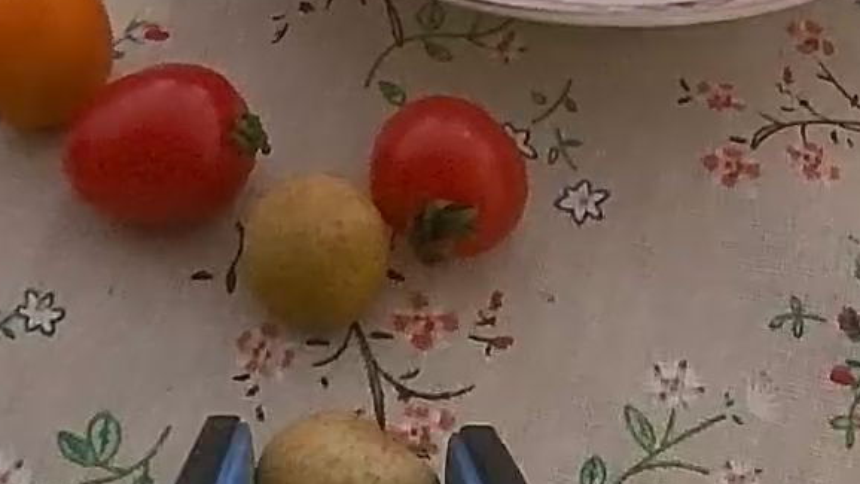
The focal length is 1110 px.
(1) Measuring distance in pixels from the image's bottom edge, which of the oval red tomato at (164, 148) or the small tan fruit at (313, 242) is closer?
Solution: the small tan fruit
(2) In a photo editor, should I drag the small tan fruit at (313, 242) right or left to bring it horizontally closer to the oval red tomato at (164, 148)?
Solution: left
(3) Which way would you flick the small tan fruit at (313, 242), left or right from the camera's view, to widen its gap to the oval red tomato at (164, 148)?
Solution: right
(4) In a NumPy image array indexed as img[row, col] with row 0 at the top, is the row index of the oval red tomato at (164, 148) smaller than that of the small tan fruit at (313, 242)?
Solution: yes
